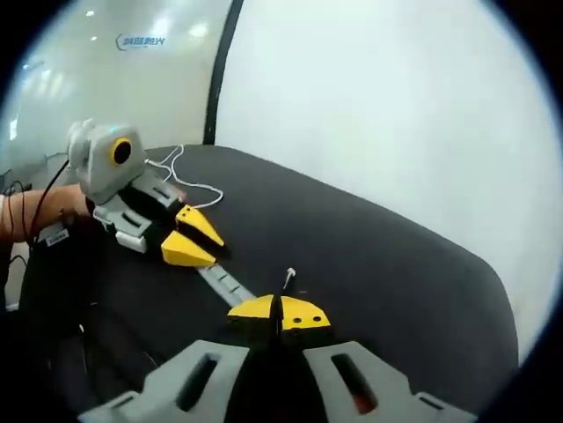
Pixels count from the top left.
The camera is separated from the surface at (303, 283) by 0.17 m.
From where the picture was taken, the surface at (168, 267) is about 0.15 m away.
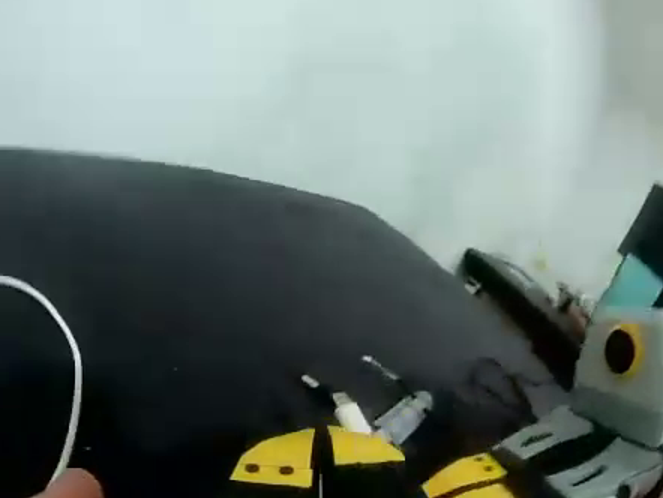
The camera is separated from the surface at (525, 158) by 1.03 m.
From where the picture was taken, the surface at (92, 123) is about 0.29 m away.
